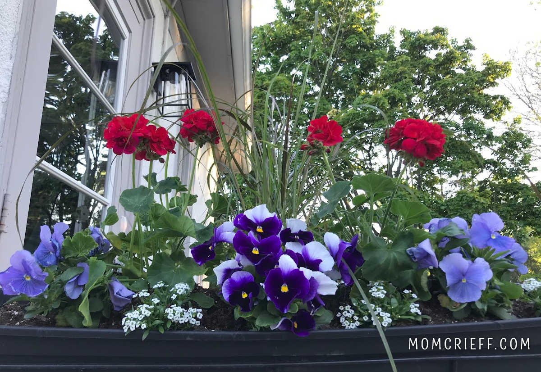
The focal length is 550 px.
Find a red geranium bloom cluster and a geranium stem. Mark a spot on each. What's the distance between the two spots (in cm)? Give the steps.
Red geranium bloom cluster: pixel (137, 138), depth ≈ 98.5 cm
Geranium stem: pixel (391, 198), depth ≈ 93.8 cm
Offset in the image plane ≈ 46.0 cm
Depth offset = 98.5 - 93.8 = 4.7 cm
Straight-line distance = √(offset in the image plane² + depth offset²) = √(46.0² + 4.7²) = 46.2 cm
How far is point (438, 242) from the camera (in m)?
0.898
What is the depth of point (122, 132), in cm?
98.4
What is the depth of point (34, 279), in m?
0.817
